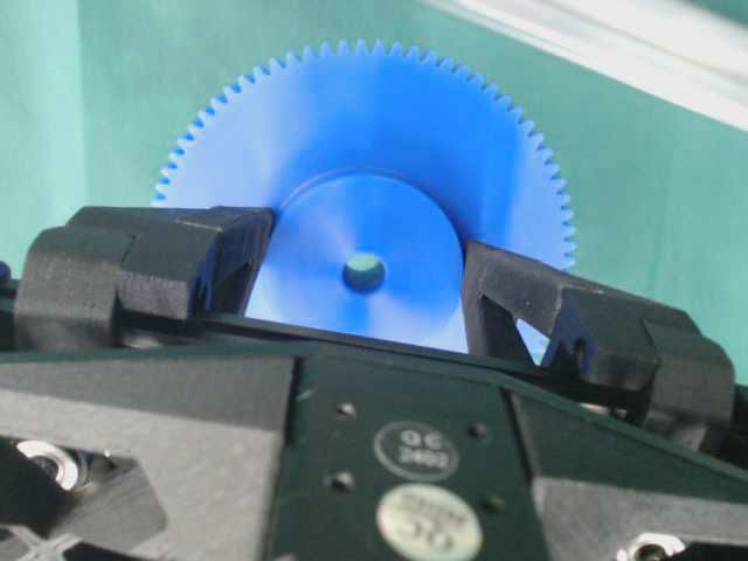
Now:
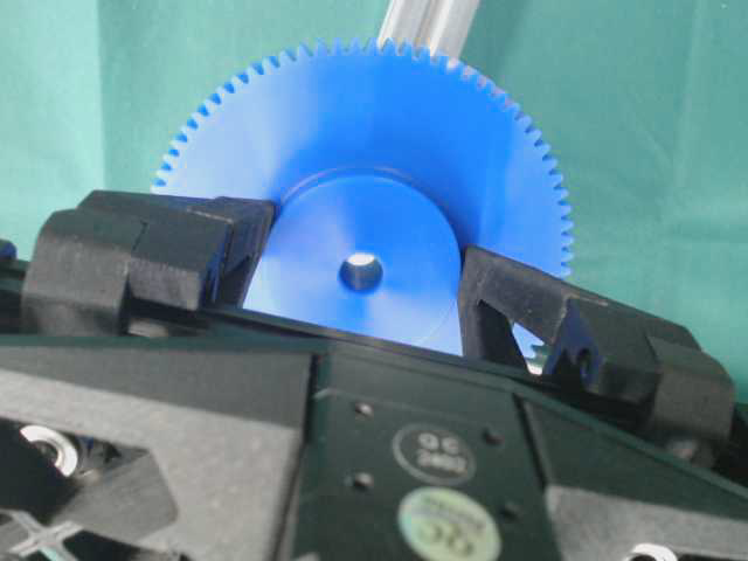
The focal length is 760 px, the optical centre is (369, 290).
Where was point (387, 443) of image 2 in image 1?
moved
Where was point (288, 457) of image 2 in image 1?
moved
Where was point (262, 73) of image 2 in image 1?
moved
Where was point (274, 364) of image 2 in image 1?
moved
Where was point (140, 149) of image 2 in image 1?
out of view
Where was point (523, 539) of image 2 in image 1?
on the gripper
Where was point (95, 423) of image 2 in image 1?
moved
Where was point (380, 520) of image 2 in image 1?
on the gripper
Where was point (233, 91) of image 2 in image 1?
moved
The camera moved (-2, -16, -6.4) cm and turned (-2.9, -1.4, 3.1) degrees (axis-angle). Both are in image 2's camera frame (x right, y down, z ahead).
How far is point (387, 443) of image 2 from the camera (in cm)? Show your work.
Same point in image 1: it moved, so can't triangulate
Depth ≈ 8.8 cm
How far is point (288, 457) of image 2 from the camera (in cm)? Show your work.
Same point in image 1: it moved, so can't triangulate
Depth ≈ 8.9 cm
